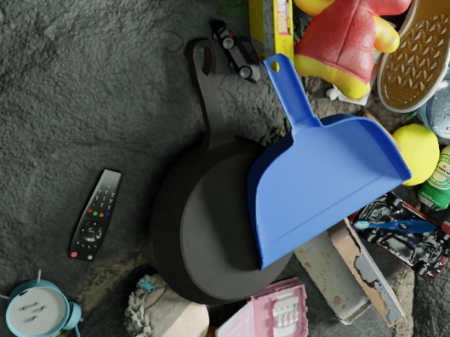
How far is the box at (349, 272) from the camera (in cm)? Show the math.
Edges: (329, 228), (390, 327)
Real size: about 17.2 cm
Size in the image = sqrt((390 - 329)^2 + (327 - 228)^2) = 116 px
Focal length: about 780 px
Depth = focal length * real size / size in the image = 780 * 17.2 / 116 = 115.7 cm
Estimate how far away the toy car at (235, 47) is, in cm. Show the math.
Edges: (218, 19), (256, 83)
Real size: about 9.2 cm
Size in the image = sqrt((256 - 218)^2 + (83 - 19)^2) = 74 px
Depth = focal length * real size / size in the image = 780 * 9.2 / 74 = 97.0 cm
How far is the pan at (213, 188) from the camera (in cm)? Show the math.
Edges: (189, 42), (252, 295)
Real size: about 33.5 cm
Size in the image = sqrt((252 - 189)^2 + (295 - 42)^2) = 261 px
Depth = focal length * real size / size in the image = 780 * 33.5 / 261 = 100.1 cm
